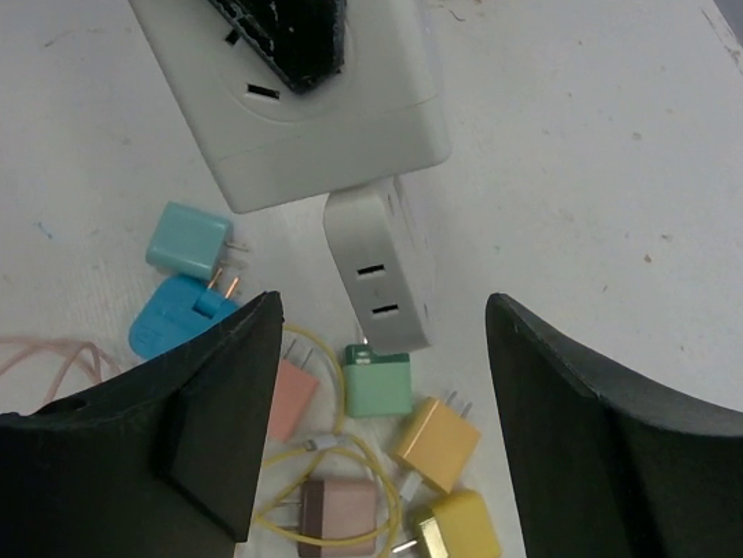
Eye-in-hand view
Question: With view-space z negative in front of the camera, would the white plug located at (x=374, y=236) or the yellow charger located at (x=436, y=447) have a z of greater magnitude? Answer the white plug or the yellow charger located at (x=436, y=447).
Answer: The yellow charger.

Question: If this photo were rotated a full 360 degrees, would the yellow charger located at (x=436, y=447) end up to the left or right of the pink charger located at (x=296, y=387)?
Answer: Right.

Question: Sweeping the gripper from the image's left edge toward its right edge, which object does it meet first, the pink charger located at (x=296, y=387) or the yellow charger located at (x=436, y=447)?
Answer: The pink charger.

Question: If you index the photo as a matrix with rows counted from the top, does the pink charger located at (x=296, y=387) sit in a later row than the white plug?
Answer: Yes.

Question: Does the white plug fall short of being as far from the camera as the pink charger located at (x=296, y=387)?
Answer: Yes.

